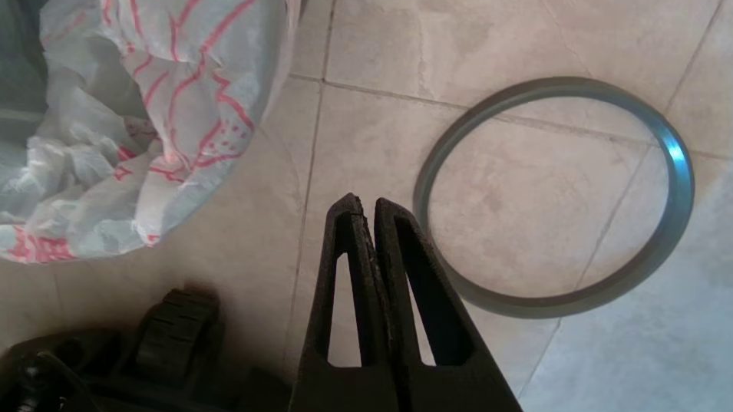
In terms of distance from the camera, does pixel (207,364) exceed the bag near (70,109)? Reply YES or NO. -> YES
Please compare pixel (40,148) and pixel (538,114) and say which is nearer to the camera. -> Pixel (40,148)
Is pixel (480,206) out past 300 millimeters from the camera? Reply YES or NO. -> YES
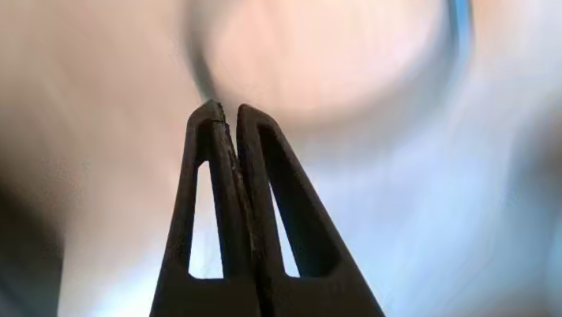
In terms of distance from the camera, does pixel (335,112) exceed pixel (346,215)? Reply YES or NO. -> NO
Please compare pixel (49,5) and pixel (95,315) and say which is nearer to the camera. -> Pixel (49,5)
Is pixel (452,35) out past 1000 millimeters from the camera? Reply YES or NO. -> NO
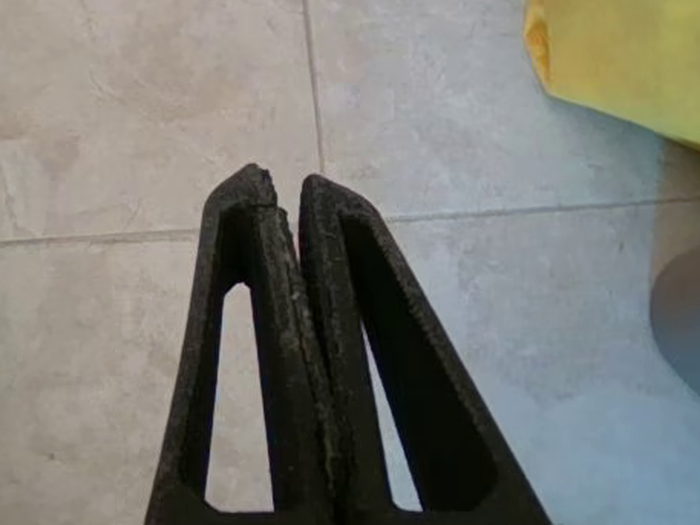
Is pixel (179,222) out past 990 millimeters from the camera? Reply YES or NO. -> NO
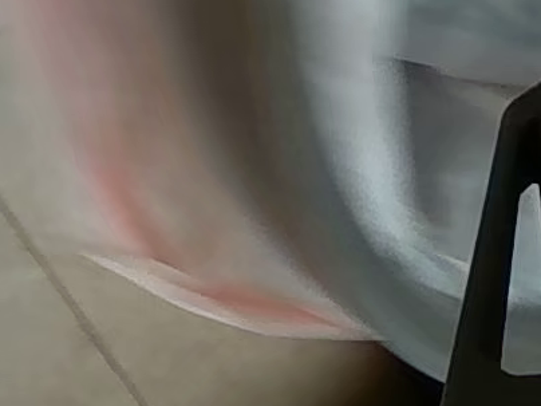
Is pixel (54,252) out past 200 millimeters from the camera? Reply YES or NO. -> YES
